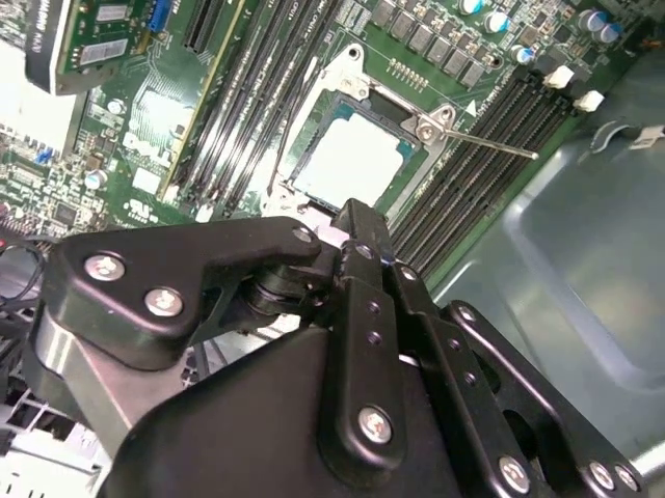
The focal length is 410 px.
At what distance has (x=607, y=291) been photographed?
0.541ft

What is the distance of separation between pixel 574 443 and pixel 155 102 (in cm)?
22.5

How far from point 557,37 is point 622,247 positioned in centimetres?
10.6

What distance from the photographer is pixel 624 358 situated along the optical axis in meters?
0.146

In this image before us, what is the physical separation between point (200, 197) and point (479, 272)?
0.166 m

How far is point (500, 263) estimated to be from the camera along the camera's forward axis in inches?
8.93

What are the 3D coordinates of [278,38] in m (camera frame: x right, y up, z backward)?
(-0.025, 0.100, -0.196)

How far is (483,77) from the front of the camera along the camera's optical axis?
0.205 metres

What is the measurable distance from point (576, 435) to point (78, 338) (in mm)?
100

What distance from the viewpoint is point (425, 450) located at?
0.071m

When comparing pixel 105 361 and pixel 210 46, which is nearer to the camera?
pixel 105 361

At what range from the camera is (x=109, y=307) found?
0.205 feet

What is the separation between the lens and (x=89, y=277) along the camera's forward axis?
6.5cm

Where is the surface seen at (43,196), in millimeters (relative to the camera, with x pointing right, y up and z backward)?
(-171, 30, -241)

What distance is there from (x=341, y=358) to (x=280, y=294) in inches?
1.52

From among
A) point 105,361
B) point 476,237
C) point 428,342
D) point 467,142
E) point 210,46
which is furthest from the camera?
point 476,237

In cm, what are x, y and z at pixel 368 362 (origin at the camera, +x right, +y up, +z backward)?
(0.7, -2.1, -7.4)

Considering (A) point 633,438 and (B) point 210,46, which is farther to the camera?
(B) point 210,46

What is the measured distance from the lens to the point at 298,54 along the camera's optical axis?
0.200m

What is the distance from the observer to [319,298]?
0.113 metres

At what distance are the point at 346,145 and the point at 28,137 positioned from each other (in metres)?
0.171

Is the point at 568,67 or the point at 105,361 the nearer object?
the point at 105,361

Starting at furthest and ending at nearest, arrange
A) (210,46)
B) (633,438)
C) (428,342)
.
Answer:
(210,46), (633,438), (428,342)
